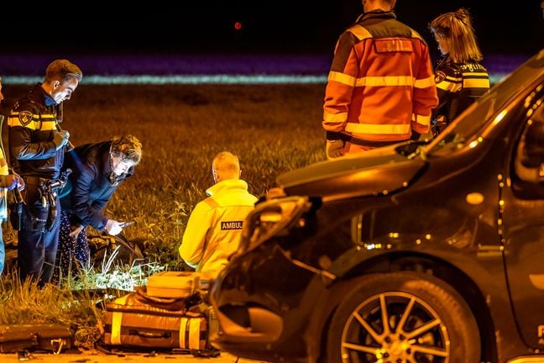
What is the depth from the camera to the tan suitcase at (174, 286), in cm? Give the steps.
Edge pixels: (145, 285), (196, 285)
True size parallel to the image plane ≈ 27.1 cm
Size in the image = 196 − 145 = 51 px
Focal length ≈ 2370 px
Depth = focal length × true size ÷ size in the image = 2370 × 27.1 ÷ 51 = 1259.4 cm
